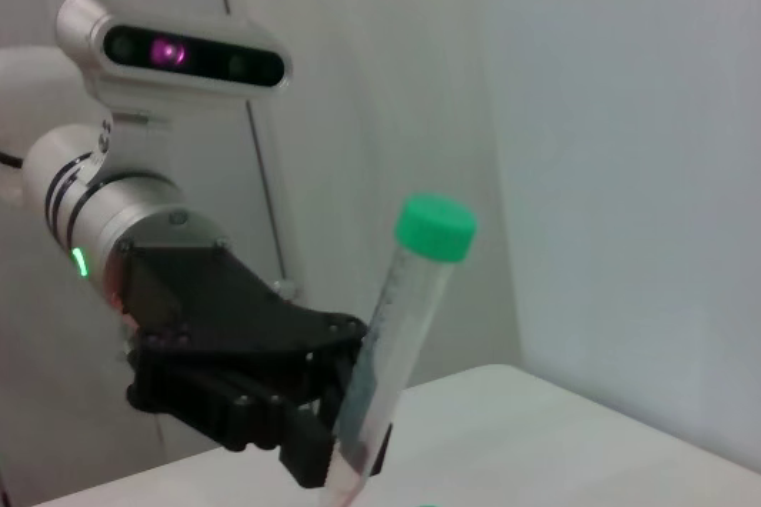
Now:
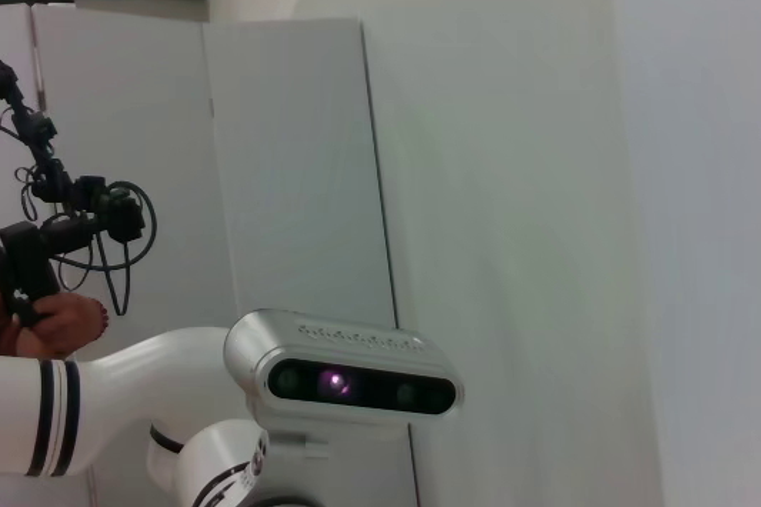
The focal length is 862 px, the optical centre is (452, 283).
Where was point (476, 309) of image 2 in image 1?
[329, 93]
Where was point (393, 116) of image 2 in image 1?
out of view
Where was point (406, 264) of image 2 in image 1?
hidden
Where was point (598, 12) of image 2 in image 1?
out of view
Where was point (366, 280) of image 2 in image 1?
hidden
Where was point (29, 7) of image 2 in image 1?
out of view
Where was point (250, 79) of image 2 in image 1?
out of view
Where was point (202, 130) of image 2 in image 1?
out of view
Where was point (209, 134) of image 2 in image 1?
out of view
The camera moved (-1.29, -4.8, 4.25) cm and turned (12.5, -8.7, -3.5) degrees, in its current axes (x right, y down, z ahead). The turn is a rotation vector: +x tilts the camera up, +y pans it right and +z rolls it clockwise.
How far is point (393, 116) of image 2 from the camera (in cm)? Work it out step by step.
Same point in image 1: out of view, so can't triangulate
Estimated depth: about 191.3 cm
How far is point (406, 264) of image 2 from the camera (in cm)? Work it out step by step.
Same point in image 1: hidden, so can't triangulate
Estimated depth: about 192.5 cm
